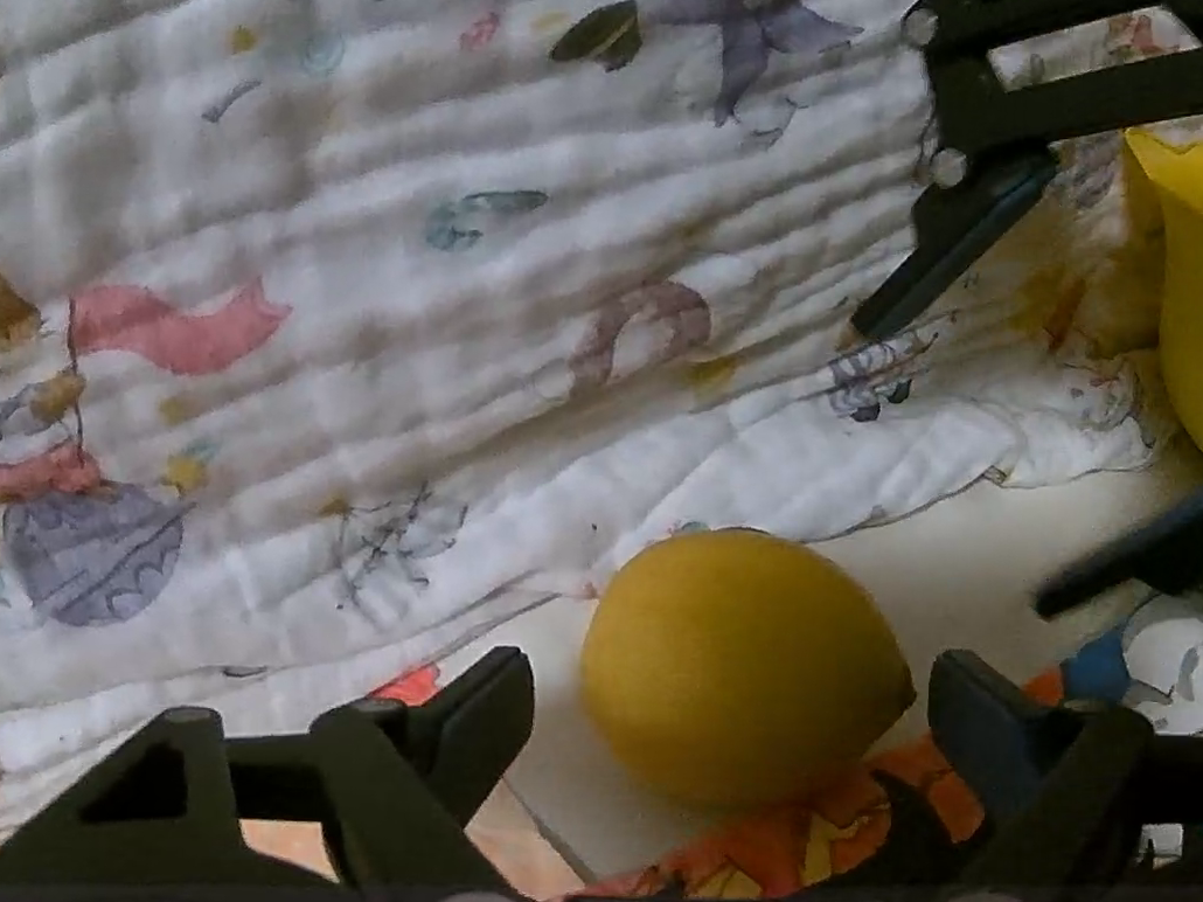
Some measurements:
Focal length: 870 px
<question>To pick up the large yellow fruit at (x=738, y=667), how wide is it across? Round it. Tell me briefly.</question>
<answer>Around 6 cm across.</answer>
